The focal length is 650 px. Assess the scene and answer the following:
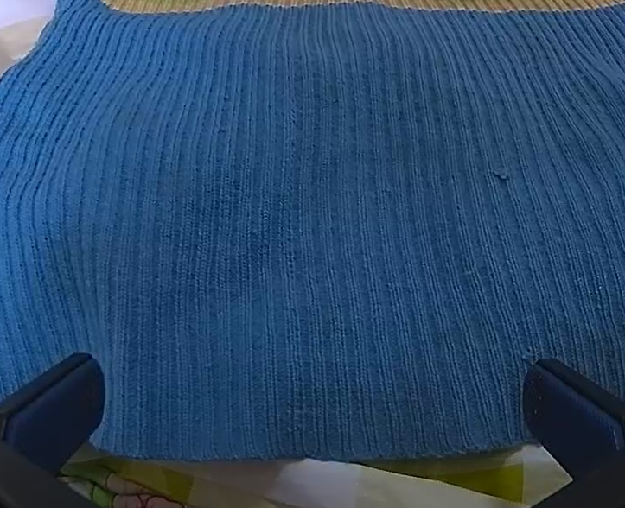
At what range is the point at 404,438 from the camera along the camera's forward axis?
0.175 metres

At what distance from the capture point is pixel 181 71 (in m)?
0.243

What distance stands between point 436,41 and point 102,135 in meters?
0.139

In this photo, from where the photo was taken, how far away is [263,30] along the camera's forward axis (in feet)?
0.843

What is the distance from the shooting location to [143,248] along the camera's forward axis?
198mm

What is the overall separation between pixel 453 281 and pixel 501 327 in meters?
0.020

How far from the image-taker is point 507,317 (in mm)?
186

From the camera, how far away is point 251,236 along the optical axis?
0.203 m

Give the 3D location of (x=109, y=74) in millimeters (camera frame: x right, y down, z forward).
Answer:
(-83, -72, 246)

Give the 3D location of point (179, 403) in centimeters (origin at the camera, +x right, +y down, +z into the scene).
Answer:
(-3.9, 4.4, 18.3)

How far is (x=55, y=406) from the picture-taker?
0.380ft

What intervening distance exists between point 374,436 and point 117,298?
3.42 inches

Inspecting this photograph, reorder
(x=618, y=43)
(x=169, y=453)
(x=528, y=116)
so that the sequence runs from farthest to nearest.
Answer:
(x=618, y=43)
(x=528, y=116)
(x=169, y=453)

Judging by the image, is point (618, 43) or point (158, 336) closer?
point (158, 336)

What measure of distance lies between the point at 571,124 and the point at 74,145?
7.01 inches

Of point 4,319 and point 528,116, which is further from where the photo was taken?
point 528,116

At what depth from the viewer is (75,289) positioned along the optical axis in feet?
0.634

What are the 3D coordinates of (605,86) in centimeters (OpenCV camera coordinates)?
(11.5, -6.4, 22.9)

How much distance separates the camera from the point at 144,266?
19.6cm

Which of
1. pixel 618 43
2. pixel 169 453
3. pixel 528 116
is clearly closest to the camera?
pixel 169 453

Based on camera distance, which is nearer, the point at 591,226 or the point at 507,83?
the point at 591,226

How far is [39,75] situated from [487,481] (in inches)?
8.47

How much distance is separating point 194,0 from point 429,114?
0.131 m
